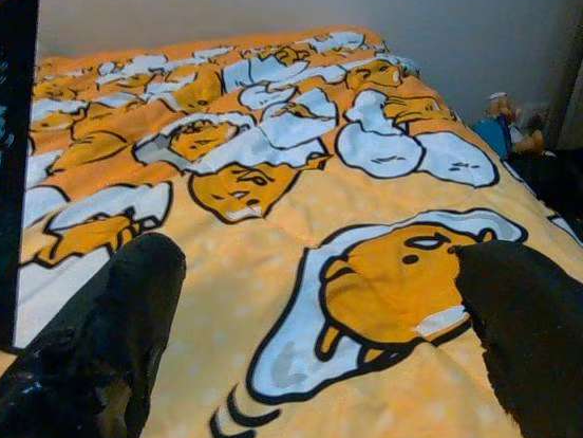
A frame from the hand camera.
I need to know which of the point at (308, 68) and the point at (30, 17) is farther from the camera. point at (308, 68)
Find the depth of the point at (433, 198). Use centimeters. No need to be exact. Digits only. 43
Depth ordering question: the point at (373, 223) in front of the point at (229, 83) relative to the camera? yes
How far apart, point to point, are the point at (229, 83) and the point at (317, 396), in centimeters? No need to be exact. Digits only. 70
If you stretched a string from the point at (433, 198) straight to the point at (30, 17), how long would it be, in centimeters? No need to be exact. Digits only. 35
